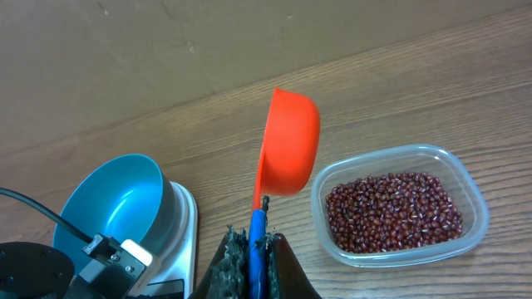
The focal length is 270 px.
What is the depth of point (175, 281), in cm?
35.2
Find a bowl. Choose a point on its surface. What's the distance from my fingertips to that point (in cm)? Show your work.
Where the fingertips would meet: at (263, 247), depth: about 9.5 cm
Bowl: at (414, 158), depth: about 30.6 cm
Forward = object depth - fingertip depth = 30.6 - 9.5 = 21.1 cm
Right of the fingertips: about 17.2 cm
Down from the fingertips: about -2.4 cm
Total distance = sqrt(forward^2 + right^2 + down^2) = sqrt(21.1^2 + 17.2^2 + (-2.4)^2) = 27.3 cm
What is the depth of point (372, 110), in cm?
43.5
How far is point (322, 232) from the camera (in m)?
0.280
